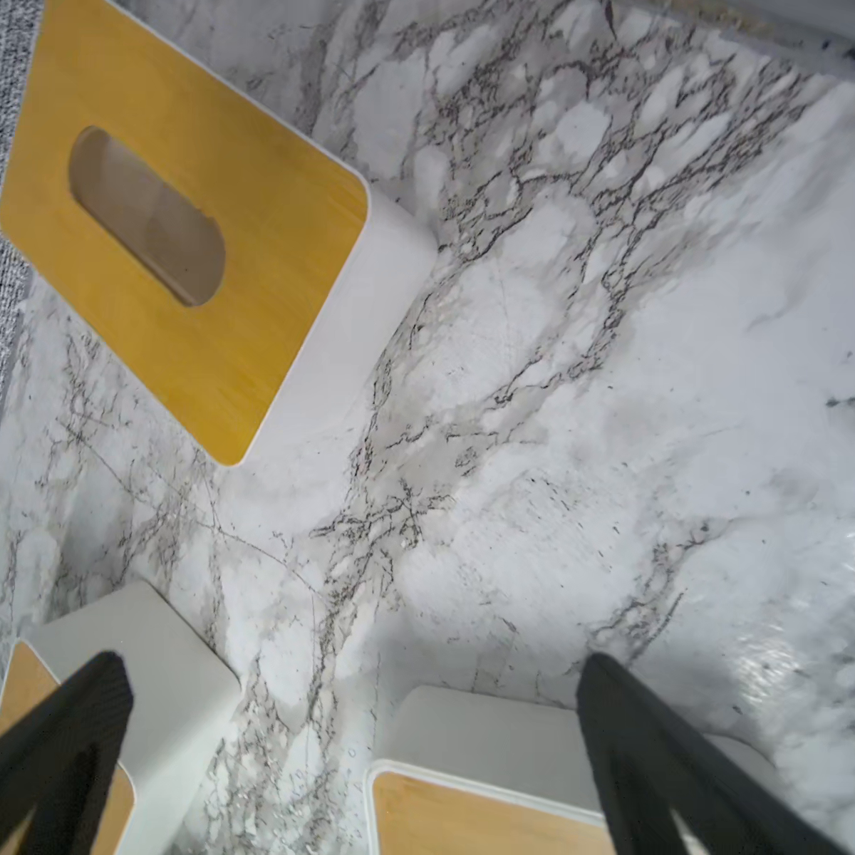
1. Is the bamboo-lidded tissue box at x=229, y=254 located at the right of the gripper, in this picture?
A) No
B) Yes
A
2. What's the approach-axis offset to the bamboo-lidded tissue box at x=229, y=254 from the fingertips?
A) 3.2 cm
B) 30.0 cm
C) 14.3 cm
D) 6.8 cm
C
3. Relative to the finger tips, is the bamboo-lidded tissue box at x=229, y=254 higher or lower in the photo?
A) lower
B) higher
B
